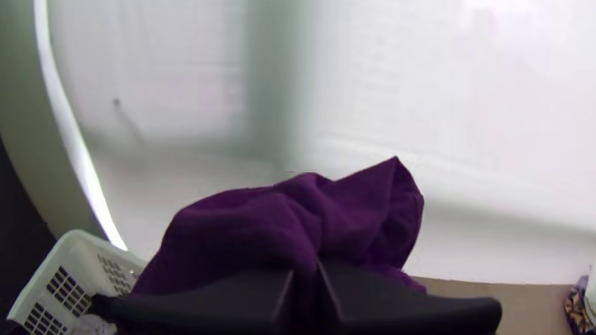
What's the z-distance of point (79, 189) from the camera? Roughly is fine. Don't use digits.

twenty-three inches

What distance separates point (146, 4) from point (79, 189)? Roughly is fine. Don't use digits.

twenty-two inches

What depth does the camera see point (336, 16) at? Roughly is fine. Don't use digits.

thirteen inches

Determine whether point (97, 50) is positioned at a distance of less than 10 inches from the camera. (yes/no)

no

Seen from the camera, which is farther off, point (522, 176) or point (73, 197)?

point (73, 197)

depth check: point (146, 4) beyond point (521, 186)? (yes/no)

no

